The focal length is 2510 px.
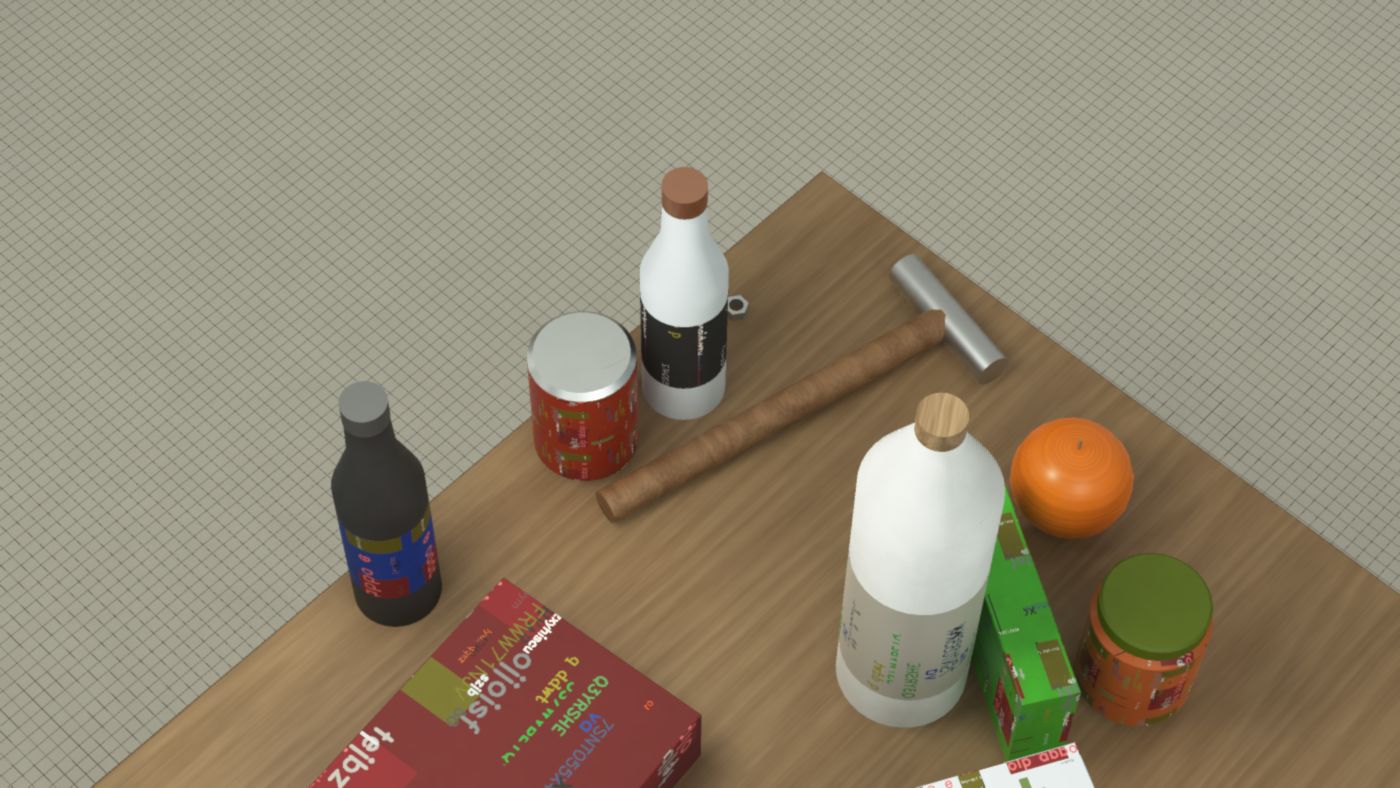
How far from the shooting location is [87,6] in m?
3.02

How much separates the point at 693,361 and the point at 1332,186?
1.39 metres

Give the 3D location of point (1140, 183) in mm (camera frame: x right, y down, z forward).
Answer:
(507, -242, 2887)

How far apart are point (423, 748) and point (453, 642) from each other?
0.08 metres

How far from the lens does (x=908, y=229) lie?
9.342 feet

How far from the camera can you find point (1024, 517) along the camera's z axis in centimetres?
174.8

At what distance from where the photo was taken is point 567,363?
168.4cm

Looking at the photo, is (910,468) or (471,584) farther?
(471,584)

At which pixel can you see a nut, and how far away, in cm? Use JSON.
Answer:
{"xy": [740, 303], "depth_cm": 184.3}

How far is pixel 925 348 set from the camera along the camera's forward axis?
1811 millimetres

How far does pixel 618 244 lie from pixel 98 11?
72.0 cm

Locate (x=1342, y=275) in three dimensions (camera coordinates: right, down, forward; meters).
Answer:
(0.721, -0.133, 2.817)

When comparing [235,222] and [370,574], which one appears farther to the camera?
[235,222]

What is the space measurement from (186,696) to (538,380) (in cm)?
98.0

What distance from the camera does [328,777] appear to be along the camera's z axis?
1569 mm

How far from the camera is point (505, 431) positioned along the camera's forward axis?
2692mm

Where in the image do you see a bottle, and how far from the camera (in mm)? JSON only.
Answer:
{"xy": [684, 304], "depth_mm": 1674}

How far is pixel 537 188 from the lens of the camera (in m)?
2.88

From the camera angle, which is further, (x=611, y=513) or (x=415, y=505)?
(x=611, y=513)
